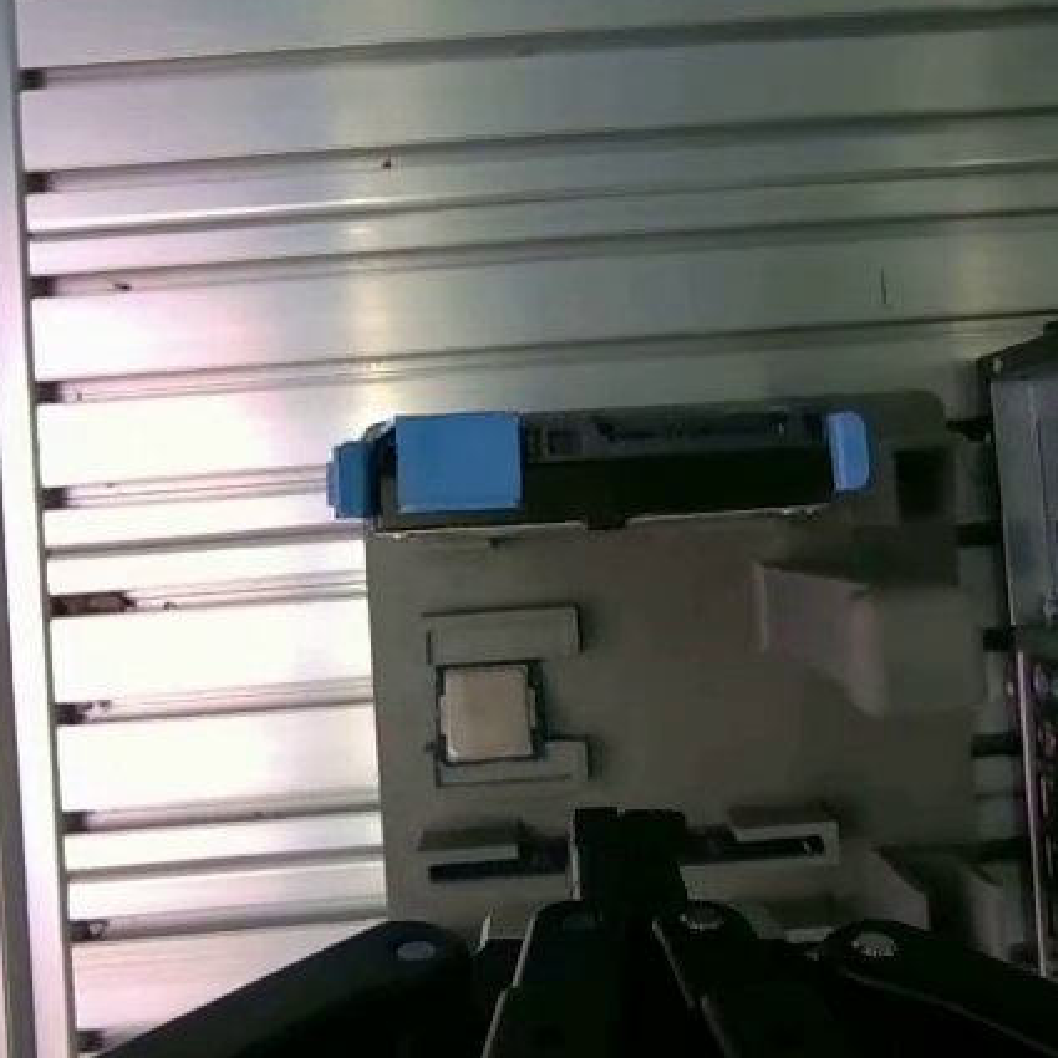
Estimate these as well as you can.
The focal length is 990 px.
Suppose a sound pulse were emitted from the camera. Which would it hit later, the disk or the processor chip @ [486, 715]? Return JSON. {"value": "the processor chip"}
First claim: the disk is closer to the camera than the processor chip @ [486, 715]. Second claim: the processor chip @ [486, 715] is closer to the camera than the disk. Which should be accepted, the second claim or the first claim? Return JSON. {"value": "the first claim"}
